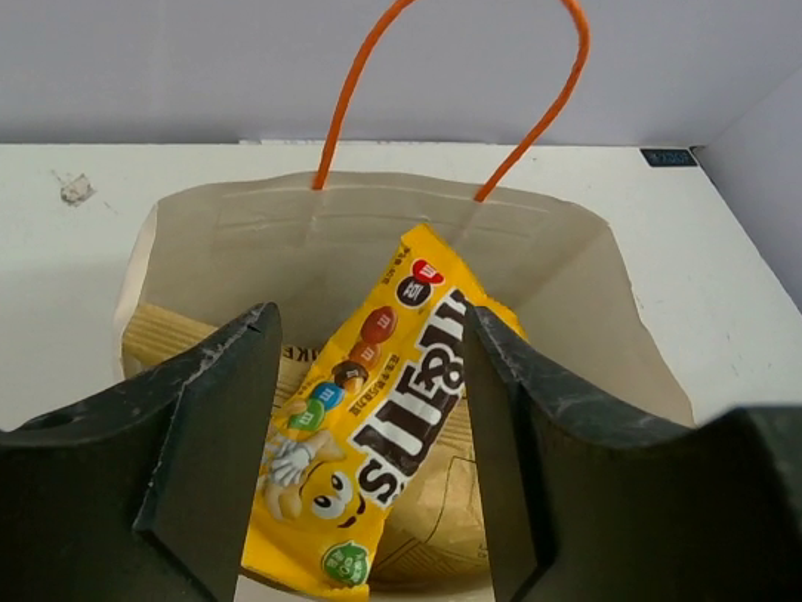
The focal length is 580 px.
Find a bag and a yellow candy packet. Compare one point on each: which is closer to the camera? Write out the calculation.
Bag: pixel (301, 240), depth ≈ 25.9 cm
Yellow candy packet: pixel (357, 431), depth ≈ 18.7 cm
Compare the depths: 18.7 < 25.9
Closer: yellow candy packet
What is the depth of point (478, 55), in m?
0.579
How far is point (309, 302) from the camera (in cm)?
30.5
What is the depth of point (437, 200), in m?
0.260
